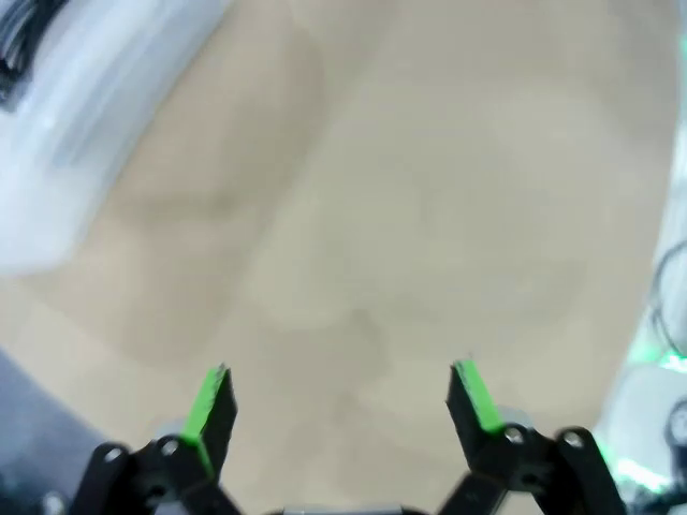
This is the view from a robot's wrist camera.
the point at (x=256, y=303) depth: 0.222 metres
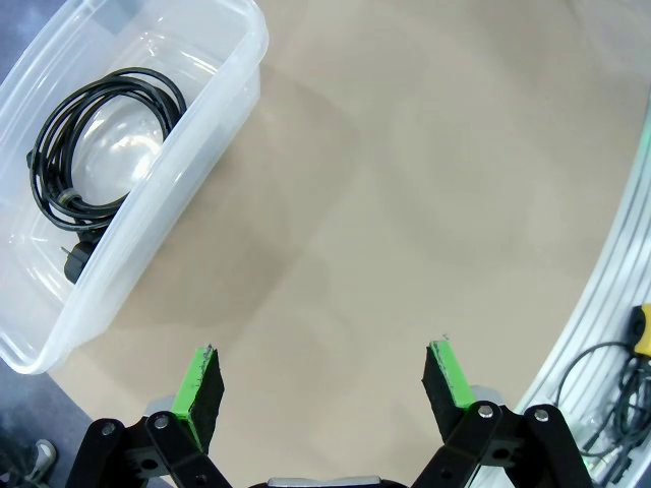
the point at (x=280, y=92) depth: 0.332 metres
